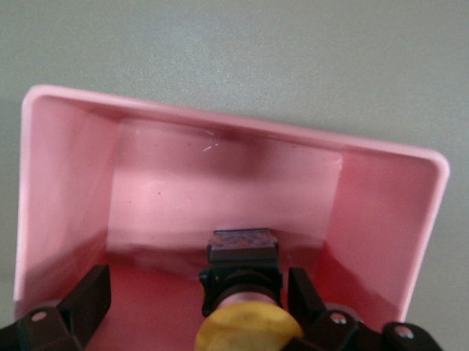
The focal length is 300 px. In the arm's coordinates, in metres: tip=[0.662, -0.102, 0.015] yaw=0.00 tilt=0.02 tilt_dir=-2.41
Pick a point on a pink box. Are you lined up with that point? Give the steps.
Pink box: pixel (64, 211)
Going straight down, the gripper lands at: (202, 274)
Gap right in the picture: about -0.054 m
Gap up in the picture: about 0.046 m
Picture right, in the arm's axes = (cos(yaw), sin(yaw)) = (cos(0.00), sin(0.00)) = (1.000, 0.000)
Picture up, in the arm's axes = (-sin(yaw), cos(yaw)) = (0.000, 1.000)
Move = gap right * picture right + gap up * picture up = -0.054 * (1.000, 0.000) + 0.046 * (0.000, 1.000) = (-0.054, 0.046) m
Target = tip + move = (0.662, -0.102) + (-0.054, 0.046) = (0.608, -0.056) m
Distance to move = sqrt((-0.054)^2 + 0.046^2) = 0.071 m
Lined up (within 0.02 m)? 0.071 >= 0.02, so no
